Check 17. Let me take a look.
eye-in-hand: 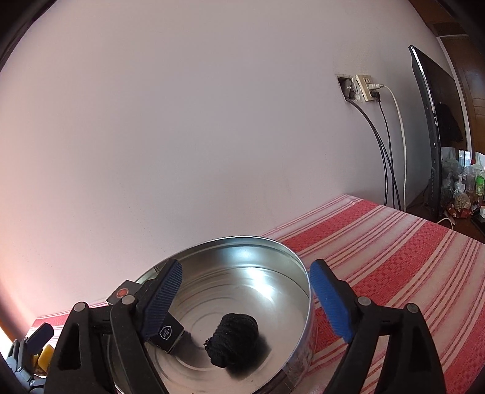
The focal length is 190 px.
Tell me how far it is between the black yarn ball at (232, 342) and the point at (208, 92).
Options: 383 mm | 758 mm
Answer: 383 mm
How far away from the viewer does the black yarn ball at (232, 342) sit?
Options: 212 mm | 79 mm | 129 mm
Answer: 129 mm
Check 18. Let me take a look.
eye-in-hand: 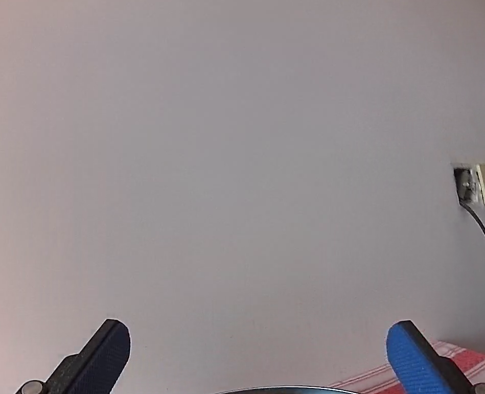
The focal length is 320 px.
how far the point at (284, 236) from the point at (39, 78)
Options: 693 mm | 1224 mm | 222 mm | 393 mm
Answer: 393 mm
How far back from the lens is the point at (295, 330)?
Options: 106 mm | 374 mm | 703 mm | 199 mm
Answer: 374 mm
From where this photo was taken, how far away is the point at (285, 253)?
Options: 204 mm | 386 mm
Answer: 386 mm
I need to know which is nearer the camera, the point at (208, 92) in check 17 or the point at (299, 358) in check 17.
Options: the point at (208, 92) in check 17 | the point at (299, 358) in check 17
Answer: the point at (299, 358) in check 17
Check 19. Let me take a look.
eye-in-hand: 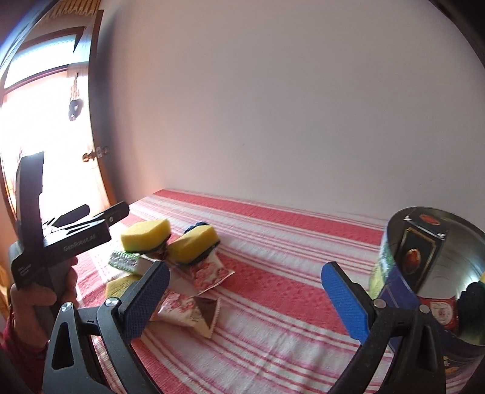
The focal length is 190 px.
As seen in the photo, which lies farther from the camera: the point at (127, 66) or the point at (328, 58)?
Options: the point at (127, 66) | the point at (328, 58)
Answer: the point at (127, 66)
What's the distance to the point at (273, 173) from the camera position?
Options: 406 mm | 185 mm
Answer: 406 mm
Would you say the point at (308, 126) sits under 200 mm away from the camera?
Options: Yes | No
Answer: No
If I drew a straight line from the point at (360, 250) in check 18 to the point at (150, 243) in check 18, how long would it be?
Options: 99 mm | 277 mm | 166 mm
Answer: 277 mm
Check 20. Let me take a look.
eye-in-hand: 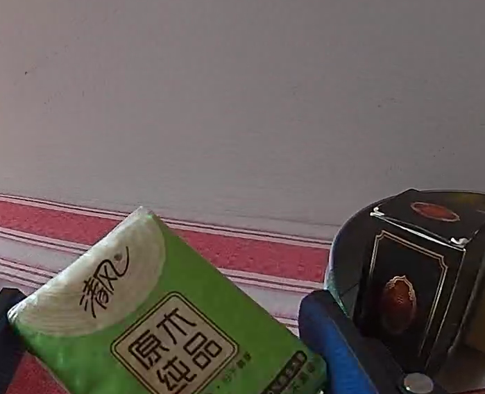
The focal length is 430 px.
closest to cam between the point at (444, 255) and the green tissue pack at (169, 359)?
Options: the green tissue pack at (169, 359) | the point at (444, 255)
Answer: the green tissue pack at (169, 359)
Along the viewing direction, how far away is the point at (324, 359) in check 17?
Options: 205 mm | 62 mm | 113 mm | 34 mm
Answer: 113 mm
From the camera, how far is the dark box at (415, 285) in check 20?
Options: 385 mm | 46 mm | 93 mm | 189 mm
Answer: 189 mm
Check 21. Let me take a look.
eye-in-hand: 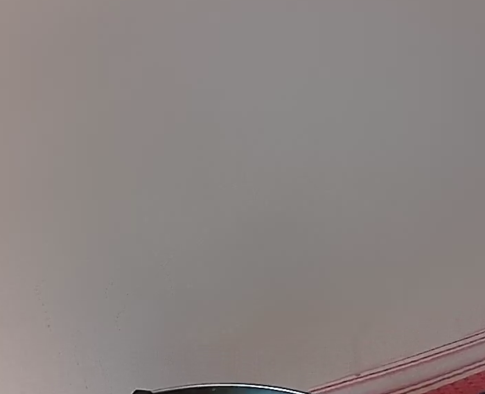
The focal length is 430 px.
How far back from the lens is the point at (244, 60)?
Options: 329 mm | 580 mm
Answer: 329 mm
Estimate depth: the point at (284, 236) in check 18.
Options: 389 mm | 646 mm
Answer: 389 mm
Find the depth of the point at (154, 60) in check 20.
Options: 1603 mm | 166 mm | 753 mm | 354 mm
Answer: 354 mm
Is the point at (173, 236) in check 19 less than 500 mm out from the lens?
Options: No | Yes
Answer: Yes
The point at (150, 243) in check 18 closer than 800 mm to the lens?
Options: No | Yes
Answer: Yes
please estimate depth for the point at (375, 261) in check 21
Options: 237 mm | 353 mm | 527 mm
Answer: 353 mm
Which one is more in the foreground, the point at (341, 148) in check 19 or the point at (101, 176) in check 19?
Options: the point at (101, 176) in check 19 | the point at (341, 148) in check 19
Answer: the point at (341, 148) in check 19
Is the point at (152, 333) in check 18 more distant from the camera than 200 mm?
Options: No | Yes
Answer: Yes
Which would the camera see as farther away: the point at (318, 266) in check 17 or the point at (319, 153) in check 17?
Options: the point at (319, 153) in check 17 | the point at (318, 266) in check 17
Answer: the point at (319, 153) in check 17
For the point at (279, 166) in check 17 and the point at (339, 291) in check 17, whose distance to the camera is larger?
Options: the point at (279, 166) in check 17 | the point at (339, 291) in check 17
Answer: the point at (279, 166) in check 17
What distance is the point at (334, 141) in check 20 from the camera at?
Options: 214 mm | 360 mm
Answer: 360 mm
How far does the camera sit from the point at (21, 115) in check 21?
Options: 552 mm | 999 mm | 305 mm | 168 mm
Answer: 305 mm
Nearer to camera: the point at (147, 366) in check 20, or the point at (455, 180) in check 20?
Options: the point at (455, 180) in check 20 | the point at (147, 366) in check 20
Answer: the point at (147, 366) in check 20
